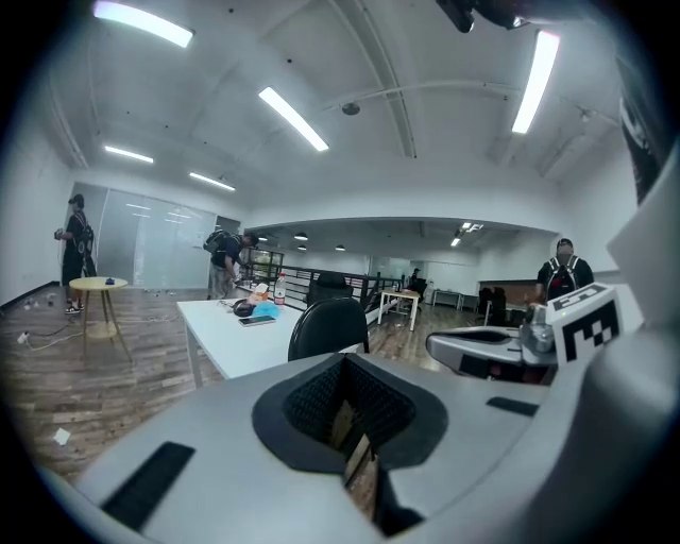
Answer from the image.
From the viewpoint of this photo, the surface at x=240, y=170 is 382 centimetres away.
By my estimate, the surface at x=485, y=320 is 378 centimetres from the camera.
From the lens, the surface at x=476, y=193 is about 213 centimetres away.
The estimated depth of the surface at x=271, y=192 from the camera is 449 centimetres.
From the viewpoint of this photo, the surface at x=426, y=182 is 253 centimetres away.
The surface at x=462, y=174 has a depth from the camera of 221 centimetres.
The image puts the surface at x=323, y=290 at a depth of 188 centimetres.
